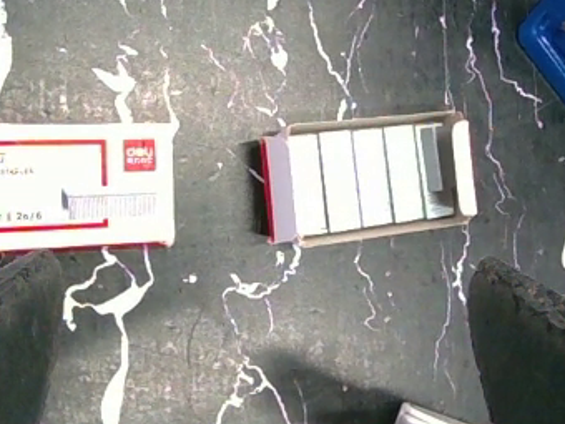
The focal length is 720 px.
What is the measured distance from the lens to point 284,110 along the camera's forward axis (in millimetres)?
252

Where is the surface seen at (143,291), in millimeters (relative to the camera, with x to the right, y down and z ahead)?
(-46, 26, 237)

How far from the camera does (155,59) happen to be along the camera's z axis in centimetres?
23.6

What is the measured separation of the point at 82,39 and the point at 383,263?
13.2 cm

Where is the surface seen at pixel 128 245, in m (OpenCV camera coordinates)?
(-0.049, 0.010, 0.232)

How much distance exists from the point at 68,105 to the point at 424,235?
13.7cm

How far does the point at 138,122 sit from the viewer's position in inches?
9.22

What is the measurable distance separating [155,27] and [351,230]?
3.81 inches

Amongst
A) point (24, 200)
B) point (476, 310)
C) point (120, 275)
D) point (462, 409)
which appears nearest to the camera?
point (476, 310)

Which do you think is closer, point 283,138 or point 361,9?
point 283,138

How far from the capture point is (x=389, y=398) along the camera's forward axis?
0.886 feet

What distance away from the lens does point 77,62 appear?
227mm

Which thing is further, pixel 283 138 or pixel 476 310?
pixel 283 138

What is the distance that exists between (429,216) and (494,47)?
0.244 ft

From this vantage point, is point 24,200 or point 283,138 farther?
point 283,138

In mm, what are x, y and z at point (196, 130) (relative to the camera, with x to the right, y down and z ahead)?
(-29, -28, 241)

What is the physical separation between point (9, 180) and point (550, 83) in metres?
0.21

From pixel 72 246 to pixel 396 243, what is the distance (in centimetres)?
11.7

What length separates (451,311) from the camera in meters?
0.28

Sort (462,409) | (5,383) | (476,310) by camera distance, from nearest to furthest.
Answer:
(5,383), (476,310), (462,409)

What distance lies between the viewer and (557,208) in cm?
29.4

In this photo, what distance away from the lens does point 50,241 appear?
212mm

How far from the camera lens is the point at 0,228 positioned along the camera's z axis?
207 millimetres
